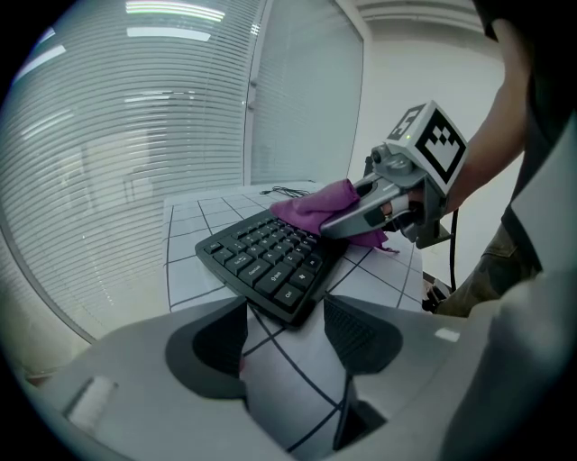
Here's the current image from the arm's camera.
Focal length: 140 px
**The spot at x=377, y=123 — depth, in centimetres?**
85.0 cm

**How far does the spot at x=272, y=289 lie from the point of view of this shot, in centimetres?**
10.3 cm

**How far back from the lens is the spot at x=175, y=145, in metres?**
0.328 m

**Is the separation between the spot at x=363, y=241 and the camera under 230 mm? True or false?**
True

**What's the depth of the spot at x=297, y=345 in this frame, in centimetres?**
8.2 cm

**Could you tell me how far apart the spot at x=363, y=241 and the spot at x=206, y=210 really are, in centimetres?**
32.5 cm

